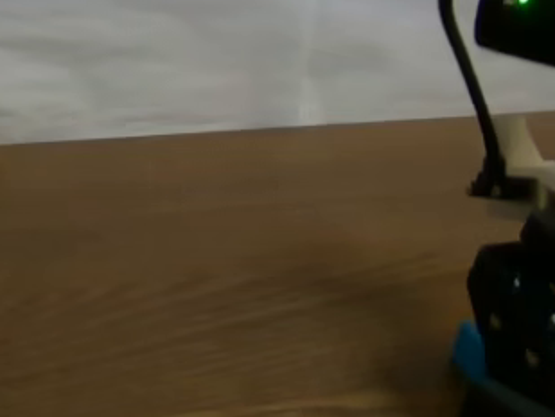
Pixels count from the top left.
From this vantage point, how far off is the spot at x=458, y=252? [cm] 49.3 cm
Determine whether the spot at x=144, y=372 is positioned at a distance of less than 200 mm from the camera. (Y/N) N
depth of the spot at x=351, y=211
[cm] 53.8 cm
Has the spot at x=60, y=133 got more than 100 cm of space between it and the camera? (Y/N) N
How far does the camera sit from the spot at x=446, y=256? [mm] 486 mm
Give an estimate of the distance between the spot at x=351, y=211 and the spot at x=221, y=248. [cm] 13.4 cm
